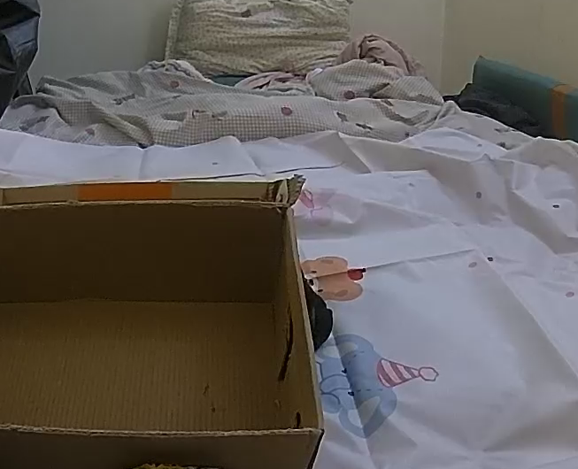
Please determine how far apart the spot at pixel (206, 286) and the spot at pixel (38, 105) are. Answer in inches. 36.6
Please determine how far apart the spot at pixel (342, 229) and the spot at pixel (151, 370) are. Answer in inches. 14.1
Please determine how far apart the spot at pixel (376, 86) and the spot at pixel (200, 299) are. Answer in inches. 40.8
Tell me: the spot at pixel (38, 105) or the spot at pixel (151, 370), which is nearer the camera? spot at pixel (151, 370)
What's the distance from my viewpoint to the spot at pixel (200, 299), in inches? 17.4
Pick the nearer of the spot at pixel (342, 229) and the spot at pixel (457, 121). spot at pixel (342, 229)
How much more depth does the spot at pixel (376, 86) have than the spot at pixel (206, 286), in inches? 35.5
